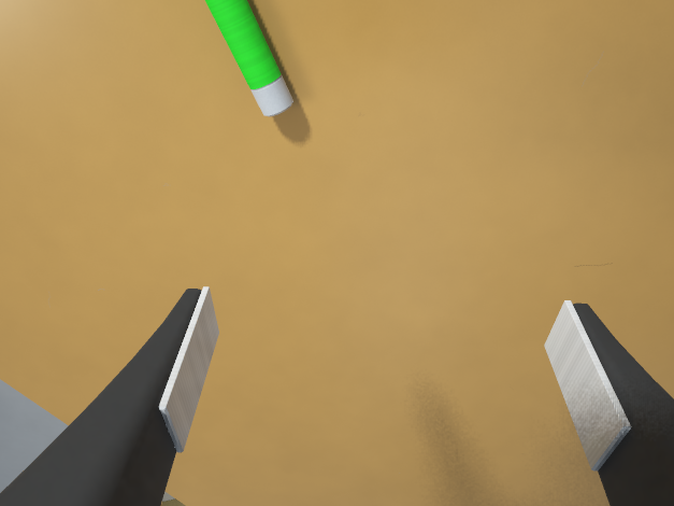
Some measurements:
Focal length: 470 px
the spot at (x=385, y=354) camera depth ... 12.8in.
nearest to cam (the spot at (x=421, y=69)|the spot at (x=602, y=196)) ... The spot at (x=421, y=69).
Euclidean the spot at (x=522, y=257)–the spot at (x=385, y=354) ... 4.5in.
the spot at (x=386, y=234) distance from viewpoint ... 10.3in.
the spot at (x=386, y=234) → the spot at (x=602, y=196) length ... 4.5in.
the spot at (x=10, y=450) distance from viewpoint ... 81.4in.
